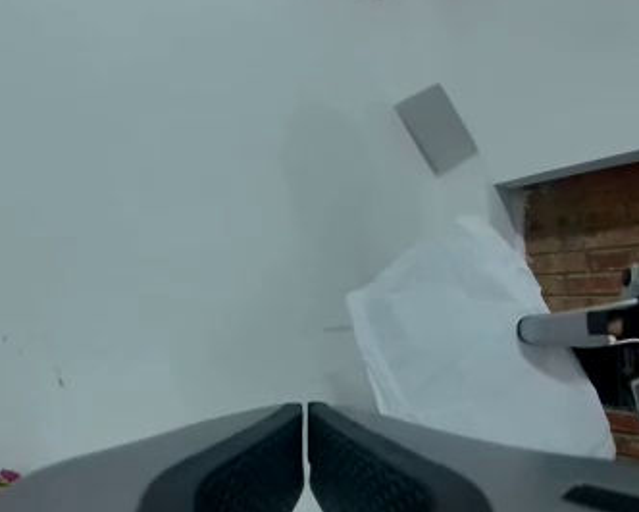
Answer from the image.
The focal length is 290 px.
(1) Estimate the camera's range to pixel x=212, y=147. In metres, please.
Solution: Around 0.452 m.
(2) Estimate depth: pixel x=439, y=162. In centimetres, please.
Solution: Maybe 78.8 cm.
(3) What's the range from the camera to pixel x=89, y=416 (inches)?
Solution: 11.7 in, roughly.
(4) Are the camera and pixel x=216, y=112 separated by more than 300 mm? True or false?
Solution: True
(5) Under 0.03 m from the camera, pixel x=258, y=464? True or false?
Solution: False
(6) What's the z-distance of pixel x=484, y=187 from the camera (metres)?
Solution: Its depth is about 0.704 m.
